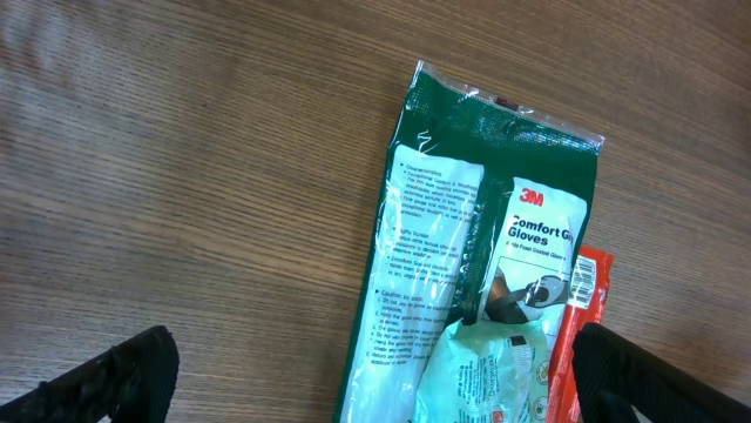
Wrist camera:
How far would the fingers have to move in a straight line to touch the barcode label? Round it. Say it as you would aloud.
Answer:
nineteen centimetres
